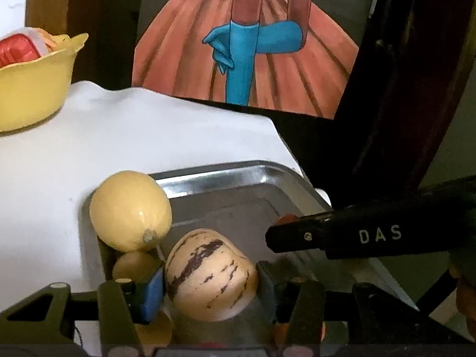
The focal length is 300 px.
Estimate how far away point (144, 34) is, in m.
0.610
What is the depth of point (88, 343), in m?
0.146
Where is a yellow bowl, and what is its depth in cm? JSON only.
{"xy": [15, 97], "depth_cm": 26.3}
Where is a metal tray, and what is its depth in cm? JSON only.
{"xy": [238, 200], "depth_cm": 27.1}
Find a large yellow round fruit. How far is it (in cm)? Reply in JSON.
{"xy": [131, 213], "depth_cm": 18.1}
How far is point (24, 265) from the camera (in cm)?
17.8
